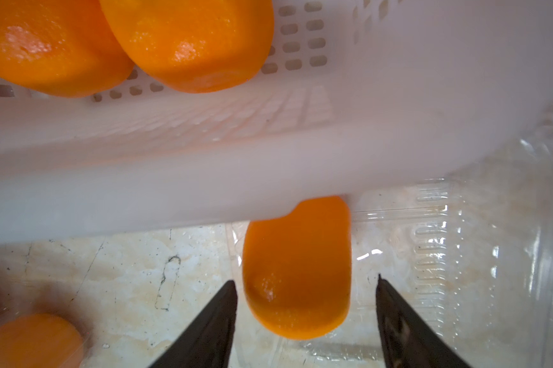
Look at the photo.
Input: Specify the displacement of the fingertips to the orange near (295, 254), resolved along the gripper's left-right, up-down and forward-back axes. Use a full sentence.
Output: To land the fingertips on the orange near (295, 254), translate the gripper 0.4 cm to the left, 0.5 cm up and 1.8 cm forward.
